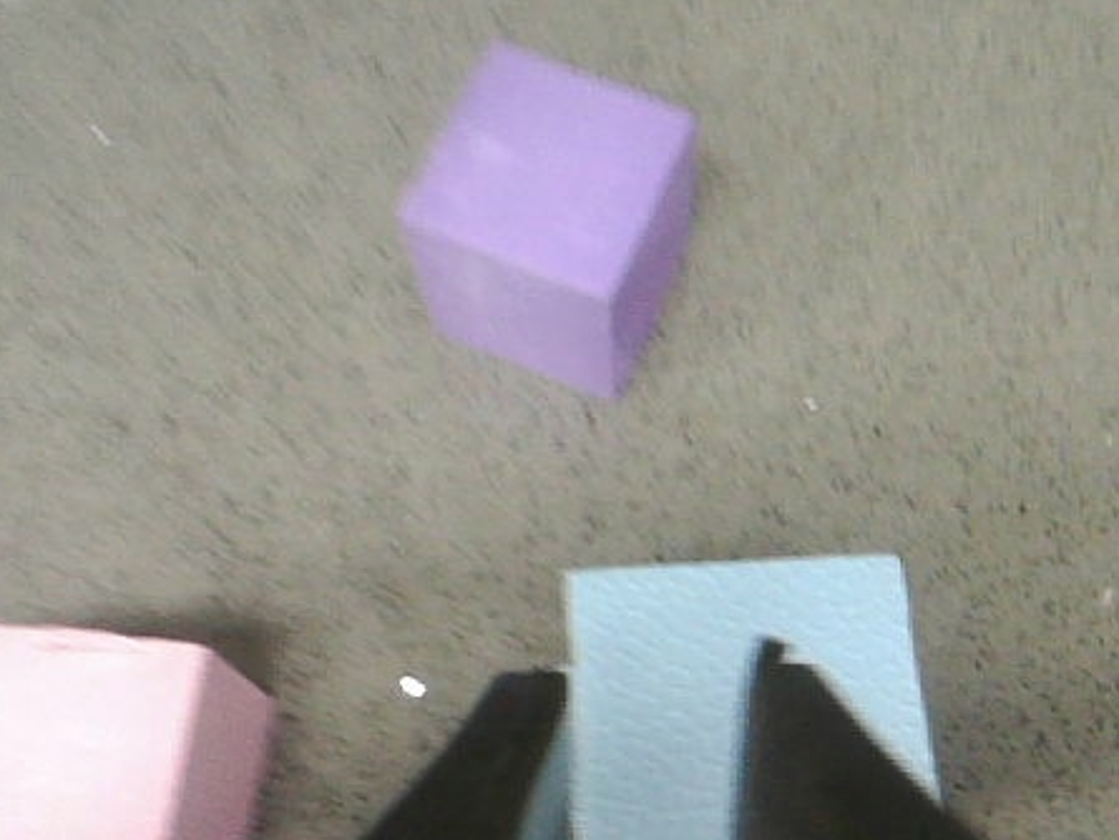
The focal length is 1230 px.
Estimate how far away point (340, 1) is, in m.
0.414
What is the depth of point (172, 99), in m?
0.397
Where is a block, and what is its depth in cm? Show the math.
Location: (544, 215)
Edges: (493, 352), (601, 81)
Span in pixels = √((601 - 493)² + (352 - 81)²) = 292 px
Physical span ≈ 8.1 cm
Distance = focal length × physical span / span in pixels = 1230 × 8.1 / 292 = 34.1 cm
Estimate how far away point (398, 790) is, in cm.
31.7
